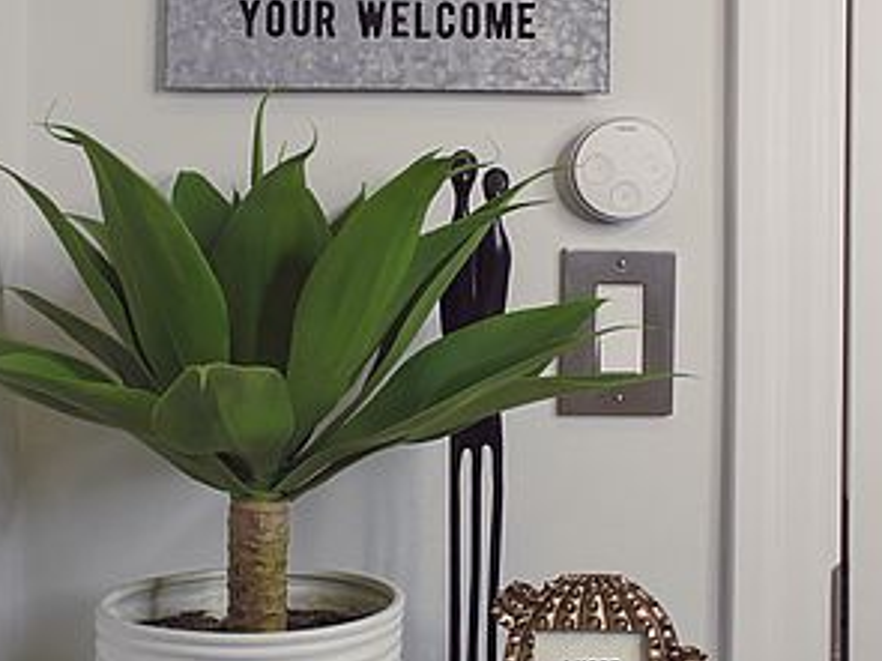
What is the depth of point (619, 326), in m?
1.343
